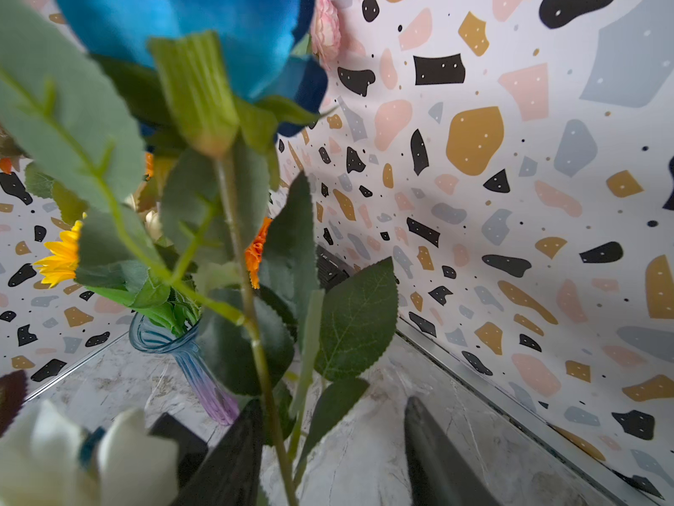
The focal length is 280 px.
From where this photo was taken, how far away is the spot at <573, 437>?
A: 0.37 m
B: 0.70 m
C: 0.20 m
A: 0.37 m
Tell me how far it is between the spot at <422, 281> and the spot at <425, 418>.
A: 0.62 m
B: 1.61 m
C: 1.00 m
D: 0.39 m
D: 0.39 m
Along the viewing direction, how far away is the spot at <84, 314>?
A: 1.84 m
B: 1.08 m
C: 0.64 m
C: 0.64 m
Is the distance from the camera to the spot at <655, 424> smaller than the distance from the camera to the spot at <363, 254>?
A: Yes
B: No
A: Yes
